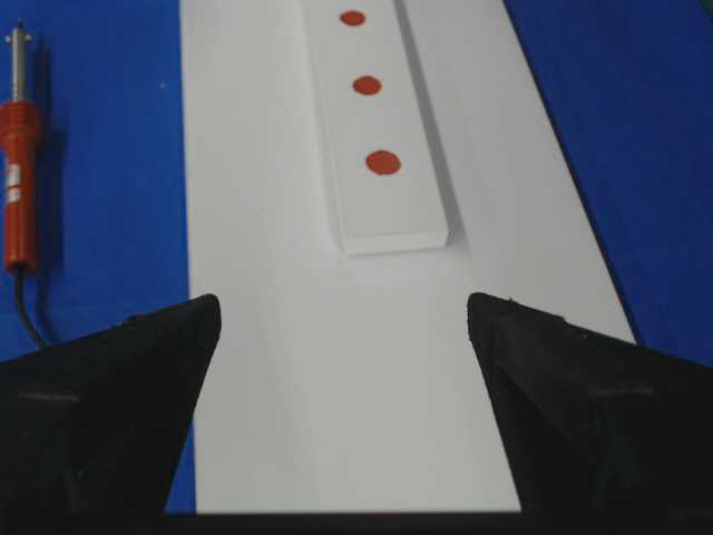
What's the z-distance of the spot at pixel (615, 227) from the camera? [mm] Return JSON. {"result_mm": 405}
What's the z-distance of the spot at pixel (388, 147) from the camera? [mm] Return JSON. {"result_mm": 407}
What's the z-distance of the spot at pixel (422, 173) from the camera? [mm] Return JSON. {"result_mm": 397}
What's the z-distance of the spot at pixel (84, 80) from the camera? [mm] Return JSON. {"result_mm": 460}
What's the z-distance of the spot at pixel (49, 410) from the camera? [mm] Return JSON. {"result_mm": 85}
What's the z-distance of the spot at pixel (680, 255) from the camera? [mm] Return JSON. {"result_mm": 395}
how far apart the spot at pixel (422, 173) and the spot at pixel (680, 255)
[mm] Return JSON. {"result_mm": 148}
